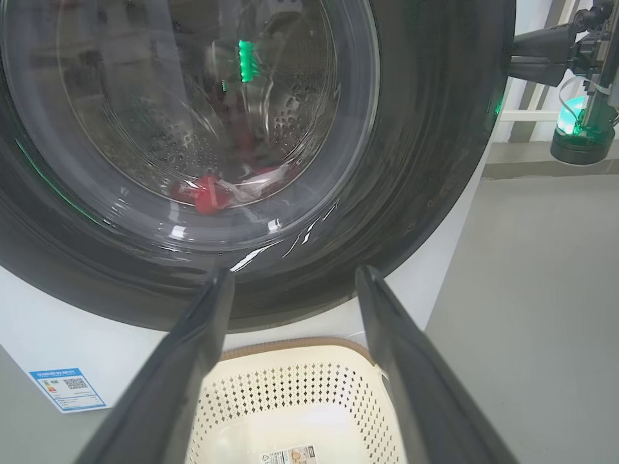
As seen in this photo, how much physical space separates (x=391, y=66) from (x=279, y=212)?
19.1 centimetres

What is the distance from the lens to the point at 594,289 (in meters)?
0.808

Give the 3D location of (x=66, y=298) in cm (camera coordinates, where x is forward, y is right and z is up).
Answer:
(30.9, -25.4, -7.0)

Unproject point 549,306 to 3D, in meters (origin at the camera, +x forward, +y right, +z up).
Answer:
(0.750, 0.573, -0.179)

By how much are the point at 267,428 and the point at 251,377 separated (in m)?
0.101

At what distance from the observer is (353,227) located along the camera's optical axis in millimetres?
343

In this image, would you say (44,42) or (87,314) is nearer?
(44,42)

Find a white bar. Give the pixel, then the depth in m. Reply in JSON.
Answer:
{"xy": [520, 116], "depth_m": 1.392}

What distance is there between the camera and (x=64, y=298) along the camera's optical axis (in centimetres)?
30.9

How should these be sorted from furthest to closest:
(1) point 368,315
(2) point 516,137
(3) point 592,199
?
(2) point 516,137, (3) point 592,199, (1) point 368,315

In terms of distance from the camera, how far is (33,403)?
496 millimetres

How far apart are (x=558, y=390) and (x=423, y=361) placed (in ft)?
2.327

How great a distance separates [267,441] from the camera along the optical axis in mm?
468

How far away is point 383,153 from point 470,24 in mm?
116

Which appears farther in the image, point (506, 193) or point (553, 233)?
point (506, 193)

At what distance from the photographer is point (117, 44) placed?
0.284m

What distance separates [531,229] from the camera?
1054 millimetres

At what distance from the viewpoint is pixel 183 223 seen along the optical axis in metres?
0.368
